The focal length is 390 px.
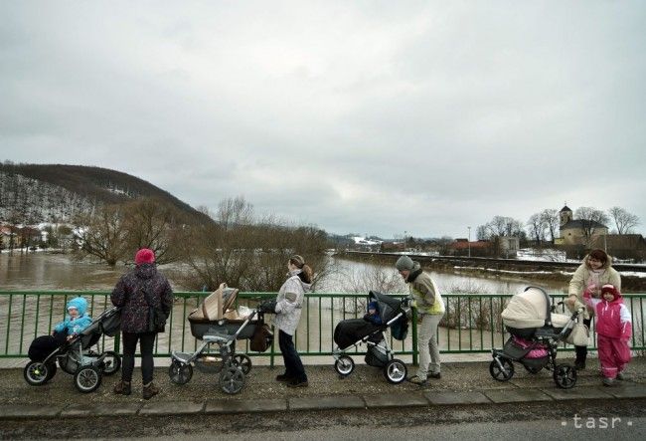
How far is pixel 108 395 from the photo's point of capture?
178 inches

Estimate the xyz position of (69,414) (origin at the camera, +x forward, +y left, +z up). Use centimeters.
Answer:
(405, 262, -200)

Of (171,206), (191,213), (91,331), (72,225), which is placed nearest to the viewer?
(91,331)

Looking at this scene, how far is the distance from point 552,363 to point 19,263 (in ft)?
215

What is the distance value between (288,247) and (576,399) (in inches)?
767

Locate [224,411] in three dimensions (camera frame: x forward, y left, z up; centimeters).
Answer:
(418, 105, -202)

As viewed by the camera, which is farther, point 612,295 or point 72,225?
point 72,225

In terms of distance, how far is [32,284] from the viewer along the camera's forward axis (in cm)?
2747

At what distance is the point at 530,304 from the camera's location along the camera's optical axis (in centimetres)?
506

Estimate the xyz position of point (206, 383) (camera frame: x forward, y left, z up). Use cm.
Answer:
(500, 148, -207)

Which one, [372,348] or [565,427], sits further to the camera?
[372,348]

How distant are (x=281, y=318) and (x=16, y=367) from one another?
4057mm

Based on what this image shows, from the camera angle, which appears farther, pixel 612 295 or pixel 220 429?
pixel 612 295

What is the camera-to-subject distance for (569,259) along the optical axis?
65.7 metres

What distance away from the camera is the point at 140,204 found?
162 feet

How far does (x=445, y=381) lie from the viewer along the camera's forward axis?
5160 millimetres

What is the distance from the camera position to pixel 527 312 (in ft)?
16.5

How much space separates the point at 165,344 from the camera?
35.1 ft

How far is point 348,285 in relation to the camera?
21672mm

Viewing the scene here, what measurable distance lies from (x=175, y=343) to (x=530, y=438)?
9379 mm

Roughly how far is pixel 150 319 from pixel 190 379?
1.10 metres

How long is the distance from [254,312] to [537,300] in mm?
3636

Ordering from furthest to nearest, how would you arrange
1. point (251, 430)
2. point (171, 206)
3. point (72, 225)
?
1. point (72, 225)
2. point (171, 206)
3. point (251, 430)
